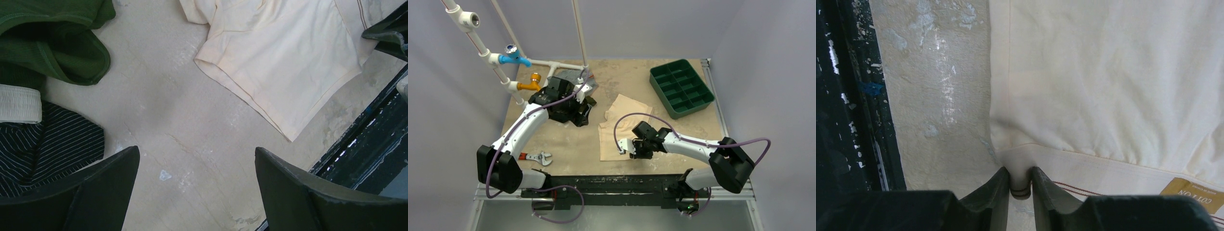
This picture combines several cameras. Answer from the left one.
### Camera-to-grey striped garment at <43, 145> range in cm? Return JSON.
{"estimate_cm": 25.1}

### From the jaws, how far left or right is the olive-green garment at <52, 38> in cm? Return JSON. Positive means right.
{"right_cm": -15.8}

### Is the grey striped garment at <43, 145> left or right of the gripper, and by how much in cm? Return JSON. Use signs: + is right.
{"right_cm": -19.3}

